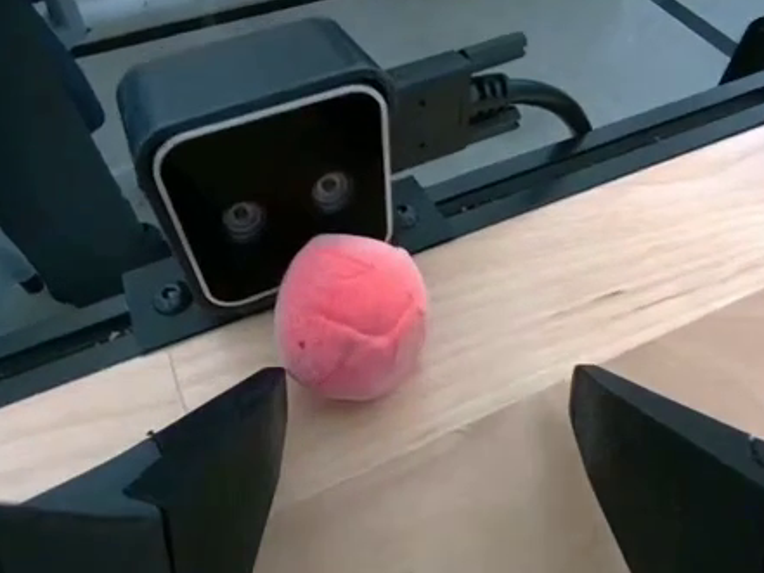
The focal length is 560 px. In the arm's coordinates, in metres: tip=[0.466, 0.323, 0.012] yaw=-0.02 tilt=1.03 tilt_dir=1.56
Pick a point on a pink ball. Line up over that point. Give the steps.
Pink ball: at (350, 315)
Spot straight below the gripper: (423, 408)
Error right in the picture ≈ -0.014 m
Error up in the picture ≈ 0.007 m
Picture right, in the arm's axes = (cos(yaw), sin(yaw)) = (cos(-0.02), sin(-0.02)) = (1.000, -0.020)
Picture up, in the arm's axes = (-sin(yaw), cos(yaw)) = (0.020, 1.000)
Move = error right · picture right + error up · picture up = -0.014 · (1.000, -0.020) + 0.007 · (0.020, 1.000) = (-0.014, 0.007) m
Target = tip + move = (0.466, 0.323) + (-0.014, 0.007) = (0.452, 0.330) m
Length of the move = √((-0.014)² + 0.007²) = 0.016 m
Lined up before moving (within 0.02 m)? 0.016 < 0.02, so yes
